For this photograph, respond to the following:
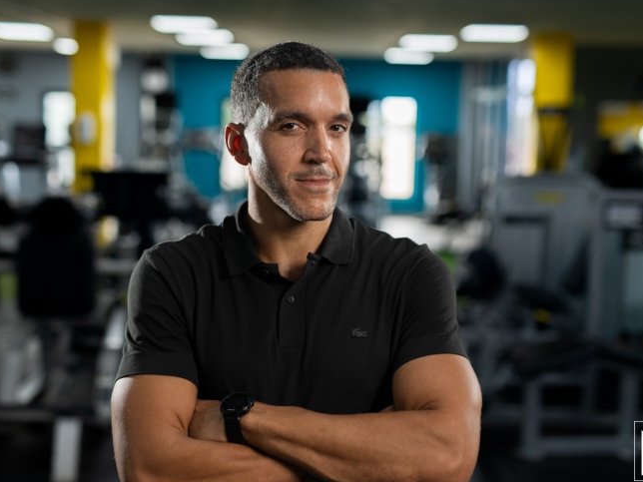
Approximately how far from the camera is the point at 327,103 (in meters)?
1.43

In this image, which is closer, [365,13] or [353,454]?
[353,454]

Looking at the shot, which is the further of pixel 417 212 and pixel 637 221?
pixel 417 212

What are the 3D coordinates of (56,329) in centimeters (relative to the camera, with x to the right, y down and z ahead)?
(-192, 64, 588)

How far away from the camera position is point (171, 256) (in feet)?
4.89

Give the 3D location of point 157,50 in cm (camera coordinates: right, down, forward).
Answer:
(-302, -351, 1494)

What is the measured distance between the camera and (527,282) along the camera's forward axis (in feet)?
17.4

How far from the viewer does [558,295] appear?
194 inches

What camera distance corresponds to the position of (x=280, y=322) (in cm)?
143

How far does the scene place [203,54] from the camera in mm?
15593

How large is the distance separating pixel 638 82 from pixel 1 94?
12.1m

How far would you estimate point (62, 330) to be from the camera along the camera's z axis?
5794 millimetres

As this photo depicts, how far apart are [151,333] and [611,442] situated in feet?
11.0

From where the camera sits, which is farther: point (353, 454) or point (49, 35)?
point (49, 35)

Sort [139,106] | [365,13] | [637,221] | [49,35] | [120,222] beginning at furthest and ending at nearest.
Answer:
[139,106] > [49,35] > [365,13] > [120,222] > [637,221]

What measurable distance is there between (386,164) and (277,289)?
15.2 metres

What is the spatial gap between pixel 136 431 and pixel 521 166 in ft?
38.5

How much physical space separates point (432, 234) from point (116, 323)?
9.34 m

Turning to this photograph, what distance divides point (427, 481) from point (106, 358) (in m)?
3.10

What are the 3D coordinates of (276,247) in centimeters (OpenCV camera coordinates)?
(-9, 1, 152)

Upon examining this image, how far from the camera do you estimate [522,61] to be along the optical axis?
1303 centimetres

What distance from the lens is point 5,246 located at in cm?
997

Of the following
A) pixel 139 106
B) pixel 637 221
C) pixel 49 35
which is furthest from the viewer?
pixel 139 106
